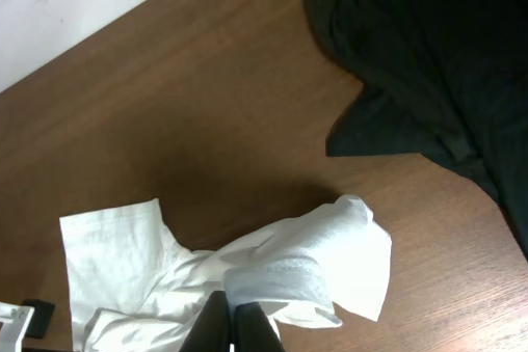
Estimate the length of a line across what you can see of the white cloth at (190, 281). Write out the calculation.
True size ≈ 45.4 cm
Edge pixels: (70, 295), (388, 260)
Apparent size = √((388 - 70)² + (295 - 260)²) = 320 px
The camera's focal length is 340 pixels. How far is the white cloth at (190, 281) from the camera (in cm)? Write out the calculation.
Distance from the camera = focal length · true size / apparent size = 340 · 45.4 / 320 = 48.2 cm
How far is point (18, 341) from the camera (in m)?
0.37
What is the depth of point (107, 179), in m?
0.53
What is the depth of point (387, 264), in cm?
40.1
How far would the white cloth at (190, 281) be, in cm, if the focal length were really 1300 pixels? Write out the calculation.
Distance from the camera = focal length · true size / apparent size = 1300 · 45.4 / 320 = 184.4 cm
